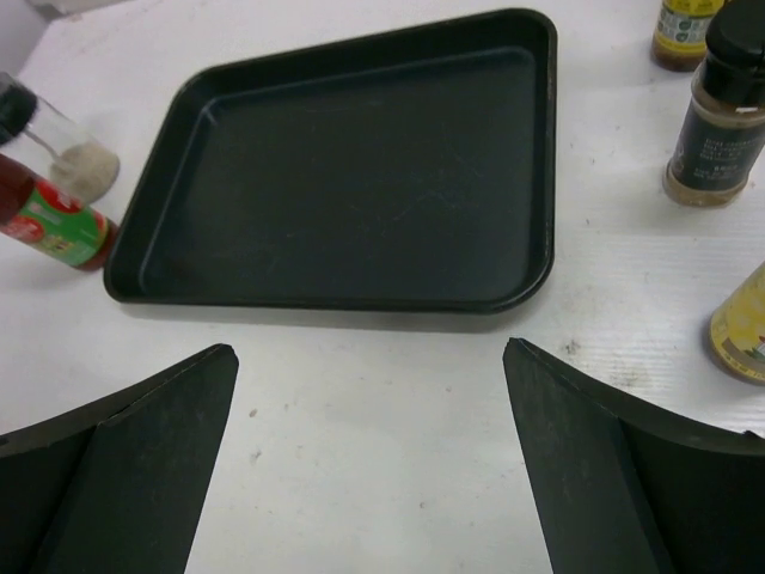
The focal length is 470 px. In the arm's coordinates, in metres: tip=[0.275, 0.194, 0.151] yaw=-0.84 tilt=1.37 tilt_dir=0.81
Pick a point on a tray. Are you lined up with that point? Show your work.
Tray: pixel (359, 287)
Spot straight below the gripper: (458, 430)
Error right in the image ≈ -0.058 m
Error up in the image ≈ 0.097 m
Image right, in the arm's axes = (cos(yaw), sin(yaw)) = (cos(-0.84), sin(-0.84)) = (0.667, -0.745)
Image up, in the arm's axes = (-sin(yaw), cos(yaw)) = (0.745, 0.667)
Move = error right · image right + error up · image up = -0.058 · (0.667, -0.745) + 0.097 · (0.745, 0.667) = (0.034, 0.108) m
Target = tip + move = (0.275, 0.194) + (0.034, 0.108) = (0.309, 0.302) m
Distance to move = √(0.034² + 0.108²) = 0.113 m
Lined up (within 0.02 m)? 0.113 ≥ 0.02, so no
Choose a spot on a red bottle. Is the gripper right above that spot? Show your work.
Red bottle: pixel (54, 215)
Spot straight below the gripper: (458, 430)
Error right in the image ≈ -0.289 m
Error up in the image ≈ 0.172 m
Image right, in the arm's axes = (cos(yaw), sin(yaw)) = (cos(-0.84), sin(-0.84)) = (0.667, -0.745)
Image up, in the arm's axes = (-sin(yaw), cos(yaw)) = (0.745, 0.667)
Move = error right · image right + error up · image up = -0.289 · (0.667, -0.745) + 0.172 · (0.745, 0.667) = (-0.065, 0.330) m
Target = tip + move = (0.275, 0.194) + (-0.065, 0.330) = (0.210, 0.524) m
Distance to move = √((-0.065)² + 0.330²) = 0.336 m
Lined up (within 0.02 m)? 0.336 ≥ 0.02, so no
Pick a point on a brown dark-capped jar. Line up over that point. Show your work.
Brown dark-capped jar: pixel (717, 120)
Spot straight below the gripper: (458, 430)
Error right in the image ≈ 0.143 m
Error up in the image ≈ 0.112 m
Image right, in the arm's axes = (cos(yaw), sin(yaw)) = (cos(-0.84), sin(-0.84)) = (0.667, -0.745)
Image up, in the arm's axes = (-sin(yaw), cos(yaw)) = (0.745, 0.667)
Move = error right · image right + error up · image up = 0.143 · (0.667, -0.745) + 0.112 · (0.745, 0.667) = (0.179, -0.032) m
Target = tip + move = (0.275, 0.194) + (0.179, -0.032) = (0.454, 0.162) m
Distance to move = √(0.179² + (-0.032)²) = 0.182 m
Lined up to begin with (within 0.02 m)? 0.182 ≥ 0.02, so no
